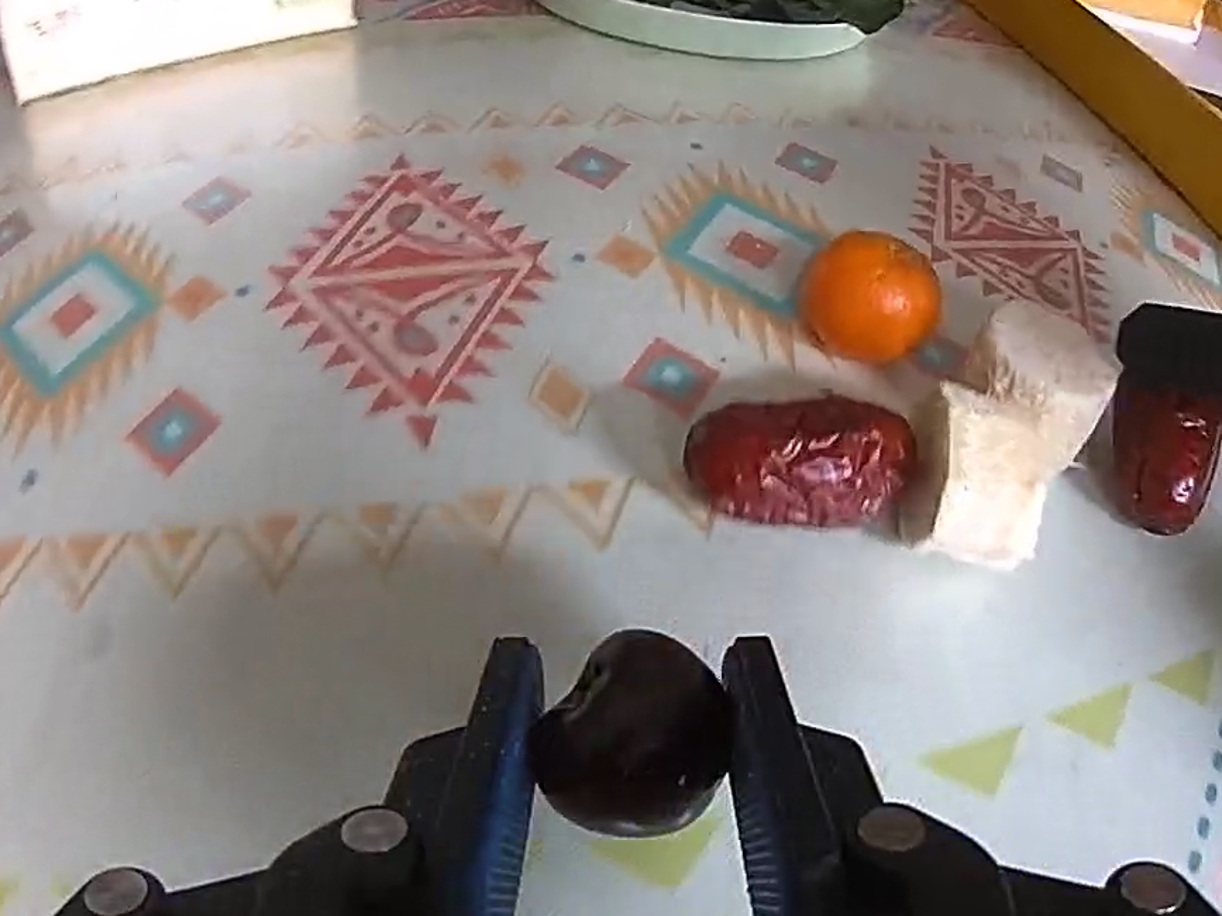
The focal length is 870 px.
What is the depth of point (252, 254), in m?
0.21
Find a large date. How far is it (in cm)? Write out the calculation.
Location: (819, 462)
Endpoints: (684, 461), (915, 461)
Span in the image = 915 − 684 = 231 px
Physical span ≈ 4.4 cm
Distance from the camera = focal length × physical span ÷ span in the image = 870 × 4.4 ÷ 231 = 16.6 cm
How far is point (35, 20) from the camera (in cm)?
22.9
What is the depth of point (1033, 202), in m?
0.27
